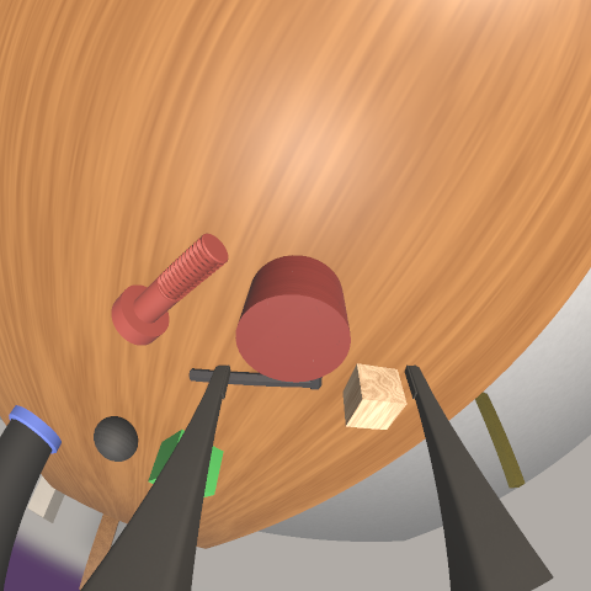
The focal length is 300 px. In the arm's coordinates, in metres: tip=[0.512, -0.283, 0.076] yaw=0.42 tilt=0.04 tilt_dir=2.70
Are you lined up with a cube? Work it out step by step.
Cube: at (373, 397)
Where the gripper would land: (318, 324)
Error right in the picture ~ 0.033 m
Error up in the picture ~ -0.030 m
Picture right, in the arm's axes = (cos(yaw), sin(yaw)) = (cos(0.42), sin(0.42)) = (0.913, 0.408)
Picture up, in the arm's axes = (-sin(yaw), cos(yaw)) = (-0.408, 0.913)
Move = error right * picture right + error up * picture up = 0.033 * (0.913, 0.408) + (-0.030) * (-0.408, 0.913) = (0.042, -0.014) m
Goal = tip + move = (0.512, -0.283) + (0.042, -0.014) = (0.554, -0.297) m
Length of the move = sqrt(0.042**2 + (-0.014)**2) = 0.044 m
Lined up (within 0.02 m)? 0.044 >= 0.02, so no
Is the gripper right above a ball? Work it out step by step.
Ball: at (116, 438)
Where the gripper would land: (318, 324)
Error right in the picture ~ -0.160 m
Error up in the picture ~ -0.111 m
Picture right, in the arm's axes = (cos(yaw), sin(yaw)) = (cos(0.42), sin(0.42)) = (0.913, 0.408)
Picture up, in the arm's axes = (-sin(yaw), cos(yaw)) = (-0.408, 0.913)
Move = error right * picture right + error up * picture up = -0.160 * (0.913, 0.408) + (-0.111) * (-0.408, 0.913) = (-0.101, -0.167) m
Goal = tip + move = (0.512, -0.283) + (-0.101, -0.167) = (0.411, -0.450) m
Length of the move = sqrt((-0.101)**2 + (-0.167)**2) = 0.195 m
Lined up (within 0.02 m)? 0.195 >= 0.02, so no
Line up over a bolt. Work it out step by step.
Bolt: at (165, 292)
Where the gripper would land: (318, 324)
Error right in the picture ~ -0.070 m
Error up in the picture ~ 0.032 m
Picture right, in the arm's axes = (cos(yaw), sin(yaw)) = (cos(0.42), sin(0.42)) = (0.913, 0.408)
Picture up, in the arm's axes = (-sin(yaw), cos(yaw)) = (-0.408, 0.913)
Move = error right * picture right + error up * picture up = -0.070 * (0.913, 0.408) + 0.032 * (-0.408, 0.913) = (-0.077, 0.001) m
Goal = tip + move = (0.512, -0.283) + (-0.077, 0.001) = (0.435, -0.282) m
Length of the move = sqrt((-0.077)**2 + 0.001**2) = 0.077 m
Lined up before moving (within 0.02 m)? 0.077 >= 0.02, so no
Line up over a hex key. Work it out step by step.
Hex key: at (253, 379)
Where the gripper would land: (318, 324)
Error right in the picture ~ -0.037 m
Error up in the picture ~ -0.039 m
Picture right, in the arm's axes = (cos(yaw), sin(yaw)) = (cos(0.42), sin(0.42)) = (0.913, 0.408)
Picture up, in the arm's axes = (-sin(yaw), cos(yaw)) = (-0.408, 0.913)
Move = error right * picture right + error up * picture up = -0.037 * (0.913, 0.408) + (-0.039) * (-0.408, 0.913) = (-0.018, -0.051) m
Goal = tip + move = (0.512, -0.283) + (-0.018, -0.051) = (0.494, -0.334) m
Length of the move = sqrt((-0.018)**2 + (-0.051)**2) = 0.054 m
Lined up before moving (within 0.02 m)? 0.054 >= 0.02, so no
